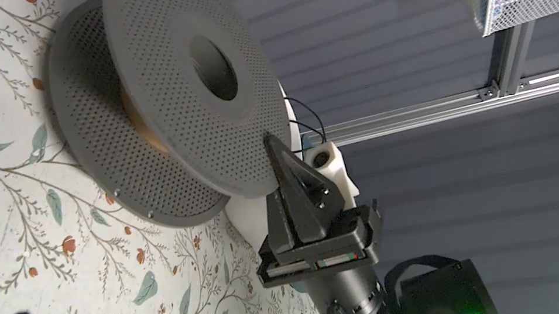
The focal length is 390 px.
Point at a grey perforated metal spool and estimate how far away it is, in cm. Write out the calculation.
Pixel: (145, 179)
Edges: (57, 31), (182, 225)
Size in the image = √((182 - 57)² + (225 - 31)²) = 231 px
True size ≈ 17.7 cm
Distance = focal length · true size / size in the image = 390 · 17.7 / 231 = 29.9 cm
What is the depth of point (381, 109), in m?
0.90
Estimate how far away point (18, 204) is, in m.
0.24
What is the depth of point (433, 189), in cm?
83.0
